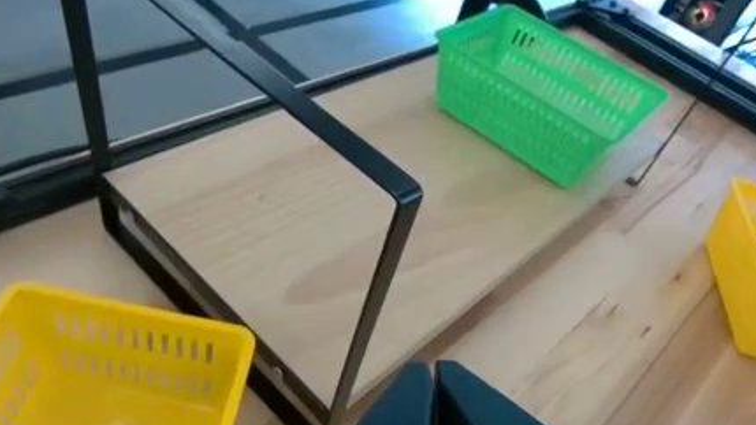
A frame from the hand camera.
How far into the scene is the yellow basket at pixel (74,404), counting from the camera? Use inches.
Approx. 11.1 inches
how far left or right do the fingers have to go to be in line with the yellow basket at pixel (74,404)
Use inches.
Left 6.4 inches
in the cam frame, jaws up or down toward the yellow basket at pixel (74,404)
Down
